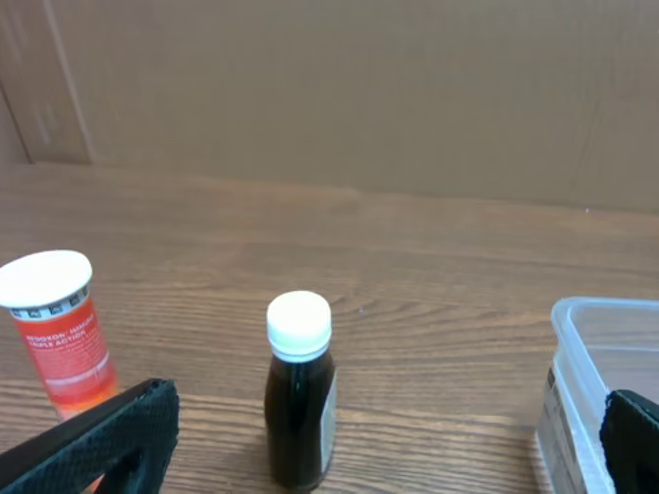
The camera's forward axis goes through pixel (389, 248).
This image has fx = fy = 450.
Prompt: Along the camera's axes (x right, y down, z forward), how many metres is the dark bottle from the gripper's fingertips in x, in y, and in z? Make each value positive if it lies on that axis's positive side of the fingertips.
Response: (-0.040, 0.031, 0.110)

